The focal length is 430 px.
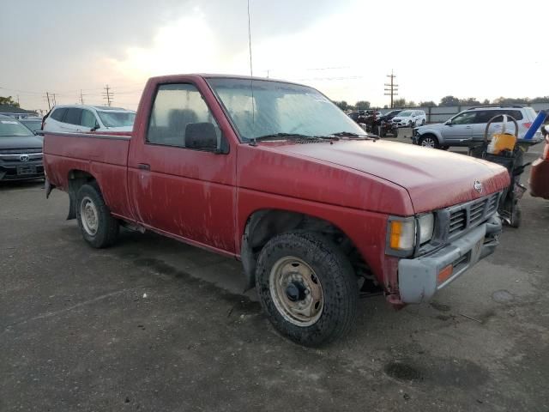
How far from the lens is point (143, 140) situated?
4.16m

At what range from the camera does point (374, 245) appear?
2.59 metres

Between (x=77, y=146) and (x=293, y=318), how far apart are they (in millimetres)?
3541

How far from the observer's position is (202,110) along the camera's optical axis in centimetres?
365

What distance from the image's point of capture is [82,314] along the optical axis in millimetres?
3580

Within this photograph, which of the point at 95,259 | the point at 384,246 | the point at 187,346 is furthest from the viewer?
the point at 95,259

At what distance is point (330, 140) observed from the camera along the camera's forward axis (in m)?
3.63

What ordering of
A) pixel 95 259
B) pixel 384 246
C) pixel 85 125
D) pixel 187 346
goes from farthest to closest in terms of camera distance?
pixel 85 125 → pixel 95 259 → pixel 187 346 → pixel 384 246

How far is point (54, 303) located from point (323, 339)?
7.94 feet

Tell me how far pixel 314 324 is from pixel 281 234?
0.65 metres

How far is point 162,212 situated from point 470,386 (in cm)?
281

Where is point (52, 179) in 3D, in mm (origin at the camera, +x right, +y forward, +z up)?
(-2997, 5859, 354)

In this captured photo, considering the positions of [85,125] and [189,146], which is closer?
[189,146]

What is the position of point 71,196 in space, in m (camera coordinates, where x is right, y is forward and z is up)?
(-2.60, 5.55, 0.13)

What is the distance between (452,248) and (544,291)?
1888 millimetres

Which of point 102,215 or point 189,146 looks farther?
point 102,215

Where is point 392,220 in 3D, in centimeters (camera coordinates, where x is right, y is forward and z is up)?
(68, 249, -8)

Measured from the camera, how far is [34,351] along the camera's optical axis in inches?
119

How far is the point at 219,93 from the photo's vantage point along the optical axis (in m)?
3.56

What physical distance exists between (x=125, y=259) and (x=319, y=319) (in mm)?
2824

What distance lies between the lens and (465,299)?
3.82 metres

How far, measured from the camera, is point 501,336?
3.19 meters

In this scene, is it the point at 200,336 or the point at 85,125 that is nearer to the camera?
the point at 200,336
